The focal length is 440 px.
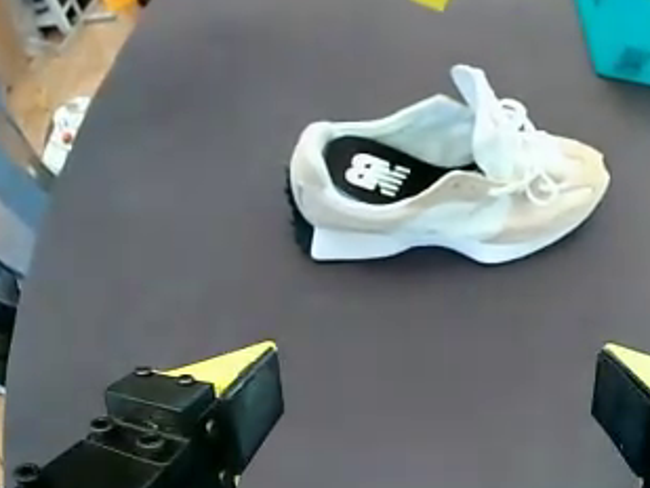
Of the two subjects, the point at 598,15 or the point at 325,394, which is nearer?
the point at 325,394

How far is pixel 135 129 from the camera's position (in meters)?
0.48

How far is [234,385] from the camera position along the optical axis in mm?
94

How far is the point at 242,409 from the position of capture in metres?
0.10

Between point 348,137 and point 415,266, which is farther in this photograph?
point 415,266

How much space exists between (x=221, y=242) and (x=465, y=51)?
1.160 ft

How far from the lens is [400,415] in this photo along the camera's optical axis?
1.125 feet

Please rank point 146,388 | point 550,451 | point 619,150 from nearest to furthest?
point 146,388
point 550,451
point 619,150

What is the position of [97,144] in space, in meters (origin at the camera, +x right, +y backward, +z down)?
(-0.282, -0.479, -0.107)

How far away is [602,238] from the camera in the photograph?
0.37 m

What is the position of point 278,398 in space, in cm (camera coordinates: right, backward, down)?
(-1.4, -11.8, 4.3)

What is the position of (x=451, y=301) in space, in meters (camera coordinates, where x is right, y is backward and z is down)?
(0.108, -0.372, 0.051)

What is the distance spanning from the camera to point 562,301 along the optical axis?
357mm

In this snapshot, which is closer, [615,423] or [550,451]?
[615,423]

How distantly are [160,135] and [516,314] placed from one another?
16.28 inches

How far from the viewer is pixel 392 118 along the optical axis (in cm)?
34.2

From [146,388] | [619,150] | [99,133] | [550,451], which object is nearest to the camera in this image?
[146,388]

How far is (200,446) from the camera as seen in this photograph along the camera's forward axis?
2.93 inches

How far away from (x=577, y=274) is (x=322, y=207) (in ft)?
0.80

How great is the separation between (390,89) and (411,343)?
273 mm

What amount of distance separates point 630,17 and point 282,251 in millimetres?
448

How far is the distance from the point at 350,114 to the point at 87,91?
5.162 ft

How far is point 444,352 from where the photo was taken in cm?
35.7
